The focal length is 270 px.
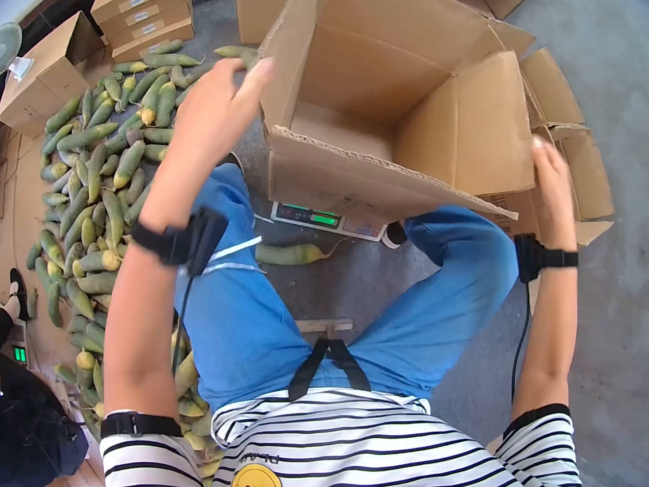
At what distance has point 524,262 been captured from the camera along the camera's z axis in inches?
12.26

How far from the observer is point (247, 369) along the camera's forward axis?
0.352 meters

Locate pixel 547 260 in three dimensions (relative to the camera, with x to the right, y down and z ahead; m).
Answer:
(0.298, 0.021, 0.274)

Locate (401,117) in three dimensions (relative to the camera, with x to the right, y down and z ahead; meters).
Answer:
(0.200, -0.333, 0.644)

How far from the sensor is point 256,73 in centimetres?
19.8

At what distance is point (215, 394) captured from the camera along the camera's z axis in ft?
1.192

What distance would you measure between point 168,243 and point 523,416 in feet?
1.383

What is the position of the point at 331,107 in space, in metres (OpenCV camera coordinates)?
(0.017, -0.357, 0.656)

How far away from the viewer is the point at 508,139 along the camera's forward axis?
1.088 feet

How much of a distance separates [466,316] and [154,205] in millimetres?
451

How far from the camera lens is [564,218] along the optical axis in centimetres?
24.3

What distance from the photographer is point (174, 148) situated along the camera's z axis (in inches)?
7.38

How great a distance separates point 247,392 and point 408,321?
285 mm

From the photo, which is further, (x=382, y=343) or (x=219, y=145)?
(x=382, y=343)

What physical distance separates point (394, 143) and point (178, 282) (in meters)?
0.644

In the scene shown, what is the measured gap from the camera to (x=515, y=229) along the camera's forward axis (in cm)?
70.1

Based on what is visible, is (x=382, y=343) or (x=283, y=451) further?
(x=382, y=343)

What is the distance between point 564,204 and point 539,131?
0.372 metres

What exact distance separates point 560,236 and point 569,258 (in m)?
0.032

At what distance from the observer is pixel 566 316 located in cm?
23.2
